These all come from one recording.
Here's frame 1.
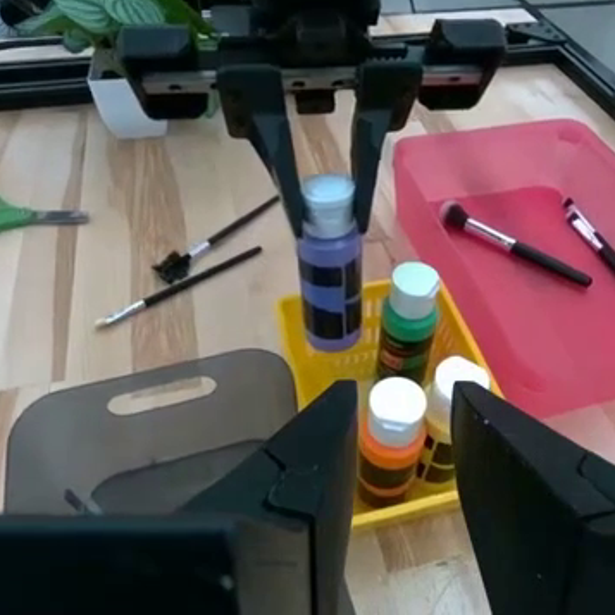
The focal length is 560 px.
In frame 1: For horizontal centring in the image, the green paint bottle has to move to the left.
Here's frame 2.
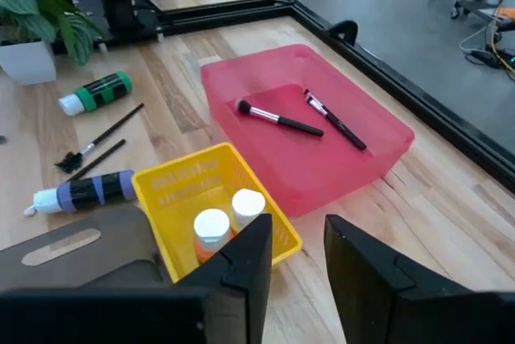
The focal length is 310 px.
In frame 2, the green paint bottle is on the left.
